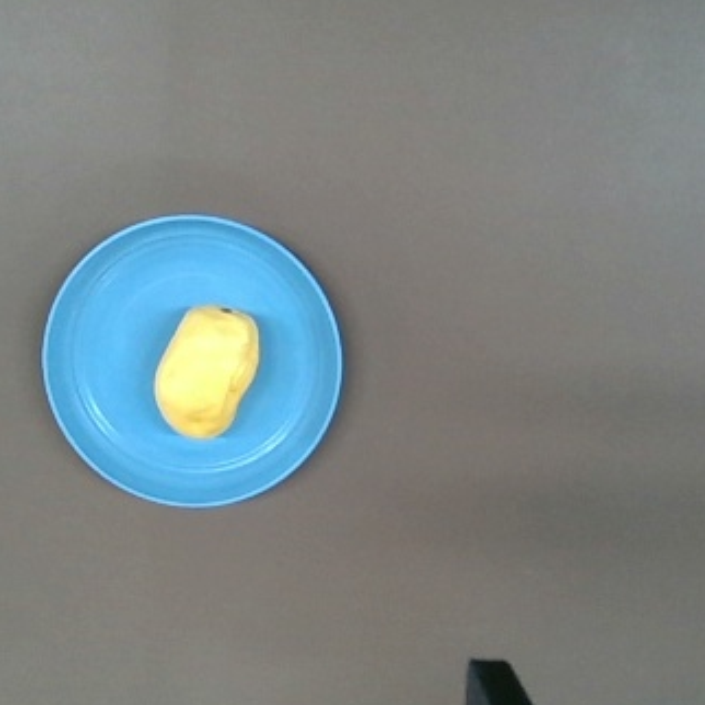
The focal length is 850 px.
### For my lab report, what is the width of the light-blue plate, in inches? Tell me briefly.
It measures about 7.8 inches.

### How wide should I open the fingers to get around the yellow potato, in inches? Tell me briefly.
Close to 2.2 inches.

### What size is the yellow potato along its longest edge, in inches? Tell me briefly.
About 3.4 inches, I think.

